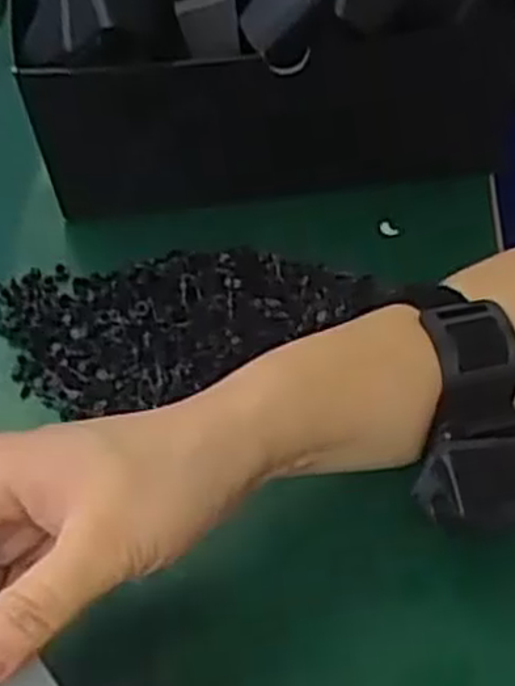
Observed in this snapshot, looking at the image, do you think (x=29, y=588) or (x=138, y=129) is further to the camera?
(x=138, y=129)

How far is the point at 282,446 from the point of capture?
313 millimetres

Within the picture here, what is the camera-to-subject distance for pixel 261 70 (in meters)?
0.436

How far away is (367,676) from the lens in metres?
0.333

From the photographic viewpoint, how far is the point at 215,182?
49.0 centimetres

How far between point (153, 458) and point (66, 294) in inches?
7.44

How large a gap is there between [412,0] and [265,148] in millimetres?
101

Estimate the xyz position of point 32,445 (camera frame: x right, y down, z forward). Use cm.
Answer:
(-6.8, 3.2, 28.9)

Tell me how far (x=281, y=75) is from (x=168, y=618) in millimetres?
249

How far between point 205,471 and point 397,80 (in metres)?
0.242

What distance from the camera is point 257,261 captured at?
0.455 meters

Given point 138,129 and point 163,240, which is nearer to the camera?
point 138,129

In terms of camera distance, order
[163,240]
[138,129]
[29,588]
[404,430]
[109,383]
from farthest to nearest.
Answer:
[163,240], [138,129], [109,383], [404,430], [29,588]

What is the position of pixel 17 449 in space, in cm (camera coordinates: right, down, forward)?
(-7.2, 3.3, 28.7)

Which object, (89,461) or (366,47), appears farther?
(366,47)

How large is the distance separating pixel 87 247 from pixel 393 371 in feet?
0.784

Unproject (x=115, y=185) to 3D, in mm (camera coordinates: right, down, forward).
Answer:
(-69, -77, 485)

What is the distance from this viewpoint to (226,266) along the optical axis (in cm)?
45.1

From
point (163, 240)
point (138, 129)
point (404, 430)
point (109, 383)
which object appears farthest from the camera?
point (163, 240)

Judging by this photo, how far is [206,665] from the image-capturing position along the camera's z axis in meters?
0.345

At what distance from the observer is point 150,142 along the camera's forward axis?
0.467 meters

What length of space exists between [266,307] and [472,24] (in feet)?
0.523

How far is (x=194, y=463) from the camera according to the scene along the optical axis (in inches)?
11.46
